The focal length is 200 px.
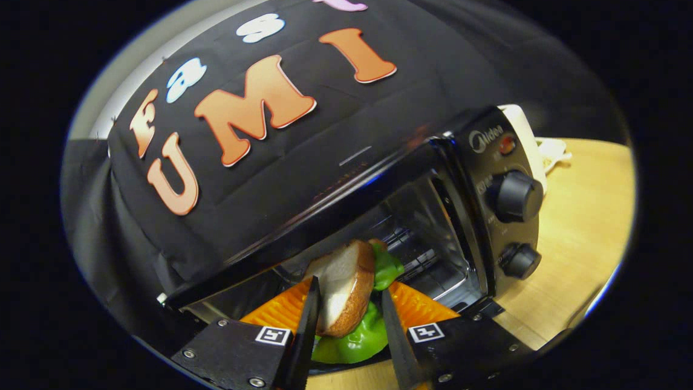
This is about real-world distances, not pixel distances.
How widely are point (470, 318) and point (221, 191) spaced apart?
2.125 feet

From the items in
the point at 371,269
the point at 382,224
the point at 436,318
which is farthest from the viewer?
the point at 382,224

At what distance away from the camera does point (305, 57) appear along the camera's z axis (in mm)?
451

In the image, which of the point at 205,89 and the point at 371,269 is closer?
the point at 371,269

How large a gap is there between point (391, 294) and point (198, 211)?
2.233 ft

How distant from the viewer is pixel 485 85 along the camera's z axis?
0.495m

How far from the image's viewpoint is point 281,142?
1.656 ft

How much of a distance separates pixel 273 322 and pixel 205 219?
64.2 centimetres

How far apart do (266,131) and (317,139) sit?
15.1cm

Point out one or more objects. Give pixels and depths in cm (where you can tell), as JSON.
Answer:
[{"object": "toaster oven", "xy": [436, 214]}, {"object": "wooden table", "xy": [581, 226]}, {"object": "sandwich", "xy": [345, 286], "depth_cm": 10.6}]

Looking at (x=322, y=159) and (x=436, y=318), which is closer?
(x=436, y=318)

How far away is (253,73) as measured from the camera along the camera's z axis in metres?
0.449

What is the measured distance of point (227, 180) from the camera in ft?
1.701

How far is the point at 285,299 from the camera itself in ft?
0.327

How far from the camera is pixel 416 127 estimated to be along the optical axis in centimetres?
51.6

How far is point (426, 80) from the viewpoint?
0.486m

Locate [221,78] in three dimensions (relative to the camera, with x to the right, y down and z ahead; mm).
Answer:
(-413, -447, 443)

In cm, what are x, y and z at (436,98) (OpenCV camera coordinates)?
(28.0, -34.3, 50.1)
